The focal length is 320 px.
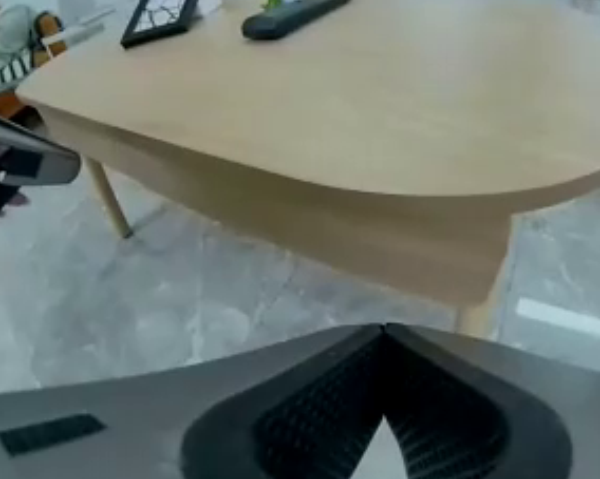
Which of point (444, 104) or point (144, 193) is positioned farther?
point (144, 193)

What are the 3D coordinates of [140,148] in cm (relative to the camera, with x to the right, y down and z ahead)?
(-12.0, -6.1, 22.6)

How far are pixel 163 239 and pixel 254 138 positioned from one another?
0.71m

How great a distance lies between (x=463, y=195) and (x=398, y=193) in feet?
0.09

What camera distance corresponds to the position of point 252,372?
3.38 inches

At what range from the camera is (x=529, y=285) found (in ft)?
1.64

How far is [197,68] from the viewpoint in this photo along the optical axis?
0.28 metres

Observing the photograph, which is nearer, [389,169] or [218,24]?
[389,169]

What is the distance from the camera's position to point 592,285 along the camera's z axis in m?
0.45

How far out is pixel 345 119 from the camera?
16.8 cm

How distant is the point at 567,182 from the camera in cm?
10.3

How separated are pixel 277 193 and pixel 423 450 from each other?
123 millimetres

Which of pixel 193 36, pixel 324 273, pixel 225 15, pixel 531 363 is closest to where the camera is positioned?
pixel 531 363

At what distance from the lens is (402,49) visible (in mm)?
218

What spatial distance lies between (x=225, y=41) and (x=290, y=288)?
455 mm

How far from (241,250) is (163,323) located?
223mm

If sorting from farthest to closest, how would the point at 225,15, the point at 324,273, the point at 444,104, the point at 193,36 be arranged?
the point at 324,273 > the point at 225,15 > the point at 193,36 > the point at 444,104

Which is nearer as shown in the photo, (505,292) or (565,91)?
(565,91)

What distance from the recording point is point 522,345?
44.7 centimetres

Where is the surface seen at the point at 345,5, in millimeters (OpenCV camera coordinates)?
(46, -310, 348)

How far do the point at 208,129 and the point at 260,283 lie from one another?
0.50m

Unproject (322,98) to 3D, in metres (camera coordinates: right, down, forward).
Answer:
(0.011, -0.089, 0.188)

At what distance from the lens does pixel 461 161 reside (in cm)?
12.6
